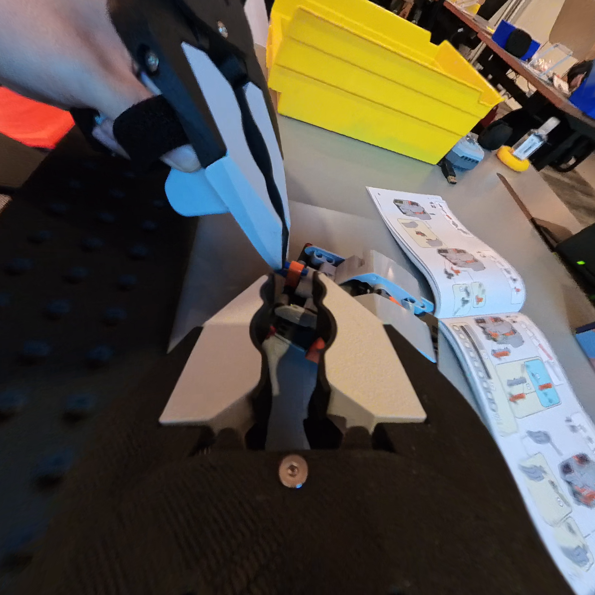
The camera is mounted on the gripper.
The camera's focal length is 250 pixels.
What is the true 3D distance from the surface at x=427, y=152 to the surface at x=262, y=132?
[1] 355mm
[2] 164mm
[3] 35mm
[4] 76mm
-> 1
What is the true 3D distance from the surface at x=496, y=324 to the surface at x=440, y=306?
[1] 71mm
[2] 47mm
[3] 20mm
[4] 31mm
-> 1
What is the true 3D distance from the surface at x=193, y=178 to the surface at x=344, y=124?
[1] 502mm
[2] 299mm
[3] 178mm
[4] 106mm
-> 2
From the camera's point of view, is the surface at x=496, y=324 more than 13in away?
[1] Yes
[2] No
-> 2
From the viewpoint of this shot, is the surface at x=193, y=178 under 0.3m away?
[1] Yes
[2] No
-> 1
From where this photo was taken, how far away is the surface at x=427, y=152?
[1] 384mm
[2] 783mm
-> 1
